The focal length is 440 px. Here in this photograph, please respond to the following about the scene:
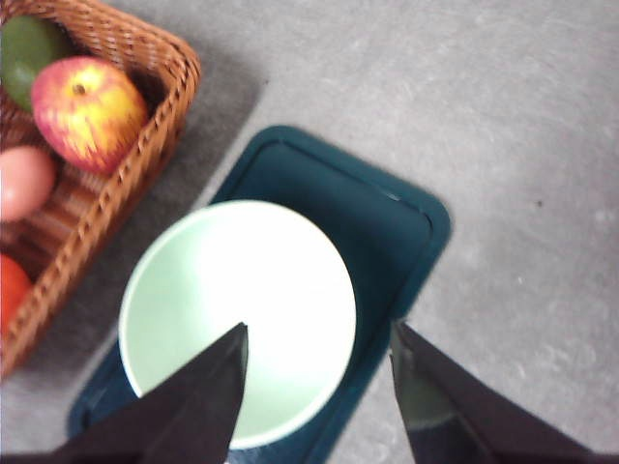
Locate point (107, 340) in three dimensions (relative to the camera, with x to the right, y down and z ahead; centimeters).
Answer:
(-14.8, 7.8, 31.0)

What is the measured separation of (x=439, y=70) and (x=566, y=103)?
91 millimetres

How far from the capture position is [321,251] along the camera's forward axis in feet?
0.808

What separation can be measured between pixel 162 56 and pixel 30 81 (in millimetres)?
92

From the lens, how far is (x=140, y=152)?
27.5 centimetres

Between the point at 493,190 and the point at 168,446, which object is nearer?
the point at 168,446

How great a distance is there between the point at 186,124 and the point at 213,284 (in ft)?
0.448

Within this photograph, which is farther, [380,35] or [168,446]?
[380,35]

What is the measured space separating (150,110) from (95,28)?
0.065 meters

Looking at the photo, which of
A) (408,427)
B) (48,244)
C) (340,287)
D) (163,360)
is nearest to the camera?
(408,427)

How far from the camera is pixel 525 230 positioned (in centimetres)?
29.2

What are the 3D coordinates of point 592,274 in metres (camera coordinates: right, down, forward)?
(0.175, 0.028, 0.280)

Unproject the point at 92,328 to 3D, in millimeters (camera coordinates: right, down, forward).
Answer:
(-161, 70, 314)

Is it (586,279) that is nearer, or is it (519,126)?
(586,279)

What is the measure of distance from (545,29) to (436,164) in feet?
0.437

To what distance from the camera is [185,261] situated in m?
0.272

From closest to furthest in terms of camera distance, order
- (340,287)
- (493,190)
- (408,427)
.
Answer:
1. (408,427)
2. (340,287)
3. (493,190)

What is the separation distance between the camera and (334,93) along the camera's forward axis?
33.5 centimetres

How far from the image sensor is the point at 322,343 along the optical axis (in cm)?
25.8

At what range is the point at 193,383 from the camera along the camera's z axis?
8.9 centimetres

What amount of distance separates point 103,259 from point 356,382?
204 mm

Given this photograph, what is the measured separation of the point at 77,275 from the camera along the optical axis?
0.312 metres

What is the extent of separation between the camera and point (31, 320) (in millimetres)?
255
